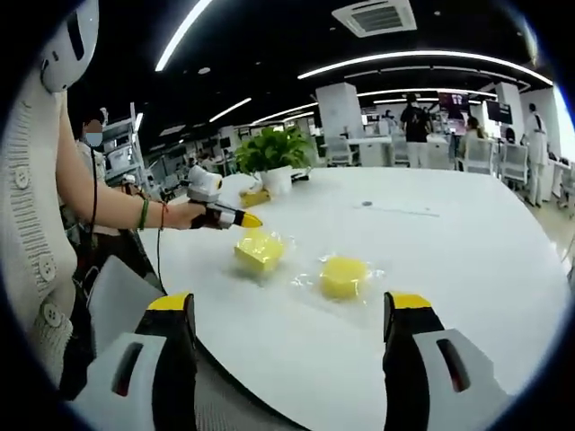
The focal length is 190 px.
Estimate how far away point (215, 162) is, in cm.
516.9
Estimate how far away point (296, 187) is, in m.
0.971
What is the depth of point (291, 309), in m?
0.284
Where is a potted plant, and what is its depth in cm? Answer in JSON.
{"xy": [270, 154], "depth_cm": 74.1}
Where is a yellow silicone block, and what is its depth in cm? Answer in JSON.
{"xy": [344, 274], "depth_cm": 28.3}
